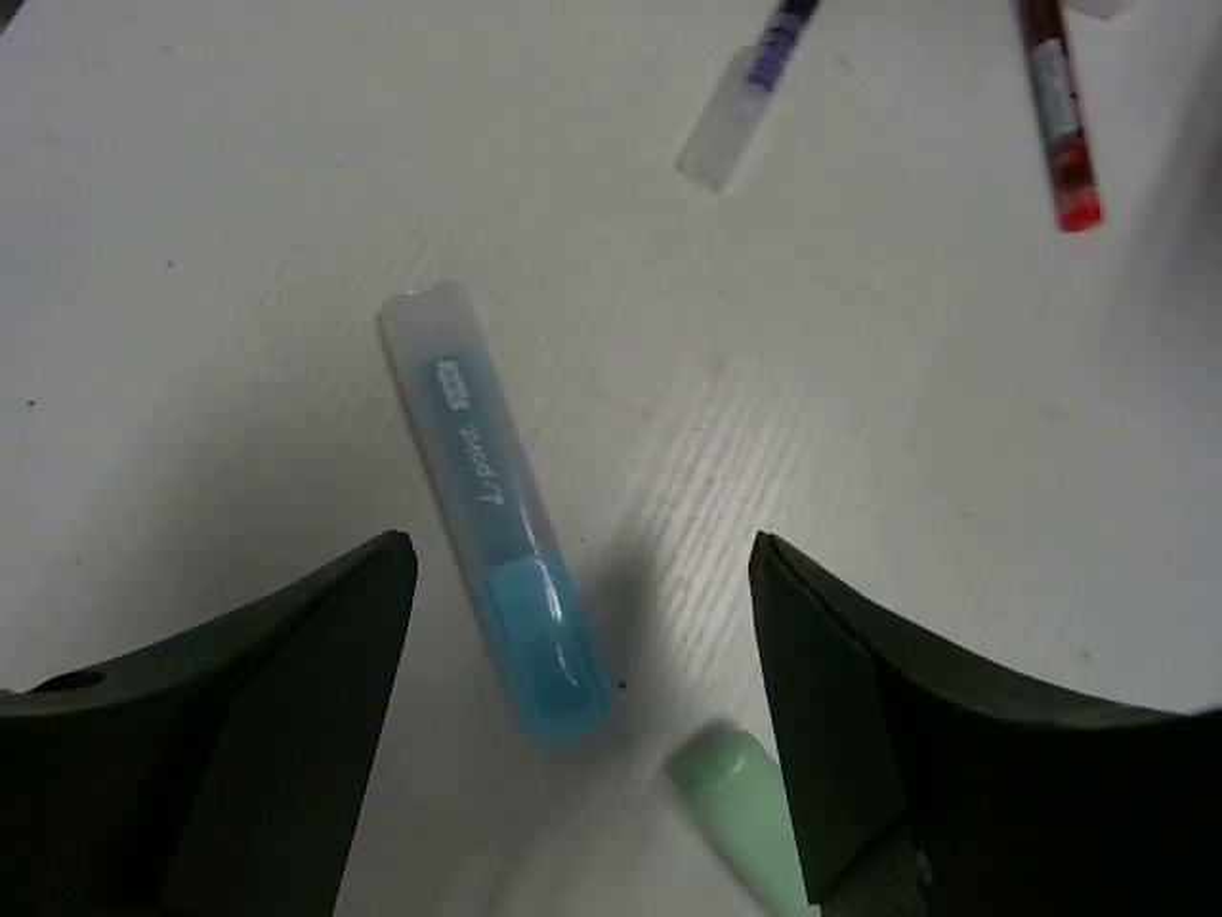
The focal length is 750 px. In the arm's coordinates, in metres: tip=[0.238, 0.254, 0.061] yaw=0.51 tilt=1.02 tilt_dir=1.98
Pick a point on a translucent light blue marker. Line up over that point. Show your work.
Translucent light blue marker: pixel (489, 572)
Going straight down, the gripper lands at: (562, 555)
Offset right in the picture: about -0.017 m
Offset up in the picture: about -0.004 m
Picture right, in the arm's axes = (cos(yaw), sin(yaw)) = (cos(0.51), sin(0.51)) = (0.873, 0.488)
Picture up, in the arm's axes = (-sin(yaw), cos(yaw)) = (-0.488, 0.873)
Move = offset right * picture right + offset up * picture up = -0.017 * (0.873, 0.488) + (-0.004) * (-0.488, 0.873) = (-0.013, -0.012) m
New position = tip + move = (0.238, 0.254) + (-0.013, -0.012) = (0.225, 0.242) m
Distance to move = sqrt((-0.013)^2 + (-0.012)^2) = 0.018 m
Lined up already (within 0.02 m)? 0.018 < 0.02, so yes
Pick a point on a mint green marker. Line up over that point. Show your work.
Mint green marker: pixel (743, 824)
Going straight down, the gripper lands at: (562, 555)
Offset right in the picture: about 0.046 m
Offset up in the picture: about -0.066 m
Picture right, in the arm's axes = (cos(yaw), sin(yaw)) = (cos(0.51), sin(0.51)) = (0.873, 0.488)
Picture up, in the arm's axes = (-sin(yaw), cos(yaw)) = (-0.488, 0.873)
Move = offset right * picture right + offset up * picture up = 0.046 * (0.873, 0.488) + (-0.066) * (-0.488, 0.873) = (0.072, -0.035) m
New position = tip + move = (0.238, 0.254) + (0.072, -0.035) = (0.310, 0.219) m
Distance to move = sqrt(0.072^2 + (-0.035)^2) = 0.080 m
Lined up already (within 0.02 m)? 0.080 >= 0.02, so no
